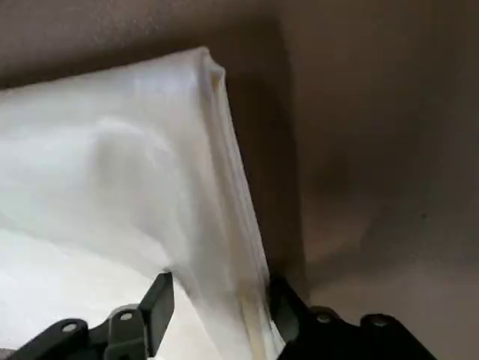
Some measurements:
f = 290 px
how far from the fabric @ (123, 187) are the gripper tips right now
The separation between the fingertips and the fabric @ (123, 187) measures 78mm.
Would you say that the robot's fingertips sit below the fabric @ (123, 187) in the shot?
Yes.
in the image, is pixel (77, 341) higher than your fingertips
No.
